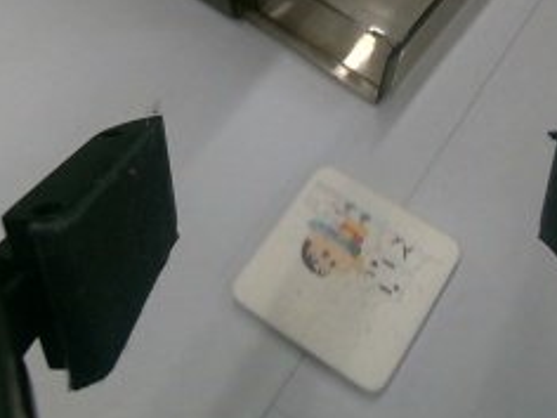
would the card at 348,275 be more than 0.1 m across
Write 1 for yes and 0 for no.
Answer: 0
Guess how far the card at 348,275 is from the lens.
Answer: Roughly 0.168 m from the viewpoint.
